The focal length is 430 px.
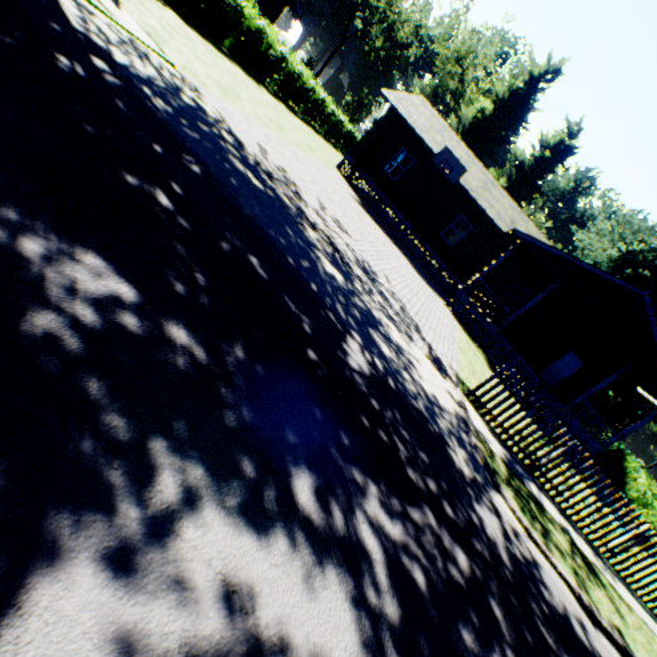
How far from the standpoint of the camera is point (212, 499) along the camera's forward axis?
262 centimetres

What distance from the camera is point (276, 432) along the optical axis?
3.54 metres

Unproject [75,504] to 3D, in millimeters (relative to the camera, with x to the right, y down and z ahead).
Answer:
(-1181, 830, 2044)

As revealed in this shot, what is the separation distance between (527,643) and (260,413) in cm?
370

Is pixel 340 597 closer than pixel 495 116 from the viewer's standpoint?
Yes

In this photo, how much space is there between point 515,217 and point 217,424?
2653 centimetres

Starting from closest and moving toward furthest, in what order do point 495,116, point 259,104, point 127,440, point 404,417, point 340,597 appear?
point 127,440 → point 340,597 → point 404,417 → point 259,104 → point 495,116

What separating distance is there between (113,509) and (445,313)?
17.4 meters

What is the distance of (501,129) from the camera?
51.5m

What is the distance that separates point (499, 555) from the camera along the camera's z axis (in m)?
5.13

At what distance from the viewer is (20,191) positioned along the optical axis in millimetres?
3350

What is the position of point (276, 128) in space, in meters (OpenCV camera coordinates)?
(-1.96, -7.71, 17.12)

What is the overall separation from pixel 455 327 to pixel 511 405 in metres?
8.59

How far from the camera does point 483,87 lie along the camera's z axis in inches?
3012

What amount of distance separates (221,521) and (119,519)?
610mm

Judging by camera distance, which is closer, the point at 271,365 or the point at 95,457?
the point at 95,457

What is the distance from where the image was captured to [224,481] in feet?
9.12

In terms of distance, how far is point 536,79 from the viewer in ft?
165

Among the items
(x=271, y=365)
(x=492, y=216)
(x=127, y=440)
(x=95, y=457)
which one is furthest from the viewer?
(x=492, y=216)

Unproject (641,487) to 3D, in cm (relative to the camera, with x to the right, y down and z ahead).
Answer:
(1685, 854, 2146)

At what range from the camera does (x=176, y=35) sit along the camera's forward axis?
45.9ft

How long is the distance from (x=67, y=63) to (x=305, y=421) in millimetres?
5412

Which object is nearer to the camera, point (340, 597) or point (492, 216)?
point (340, 597)
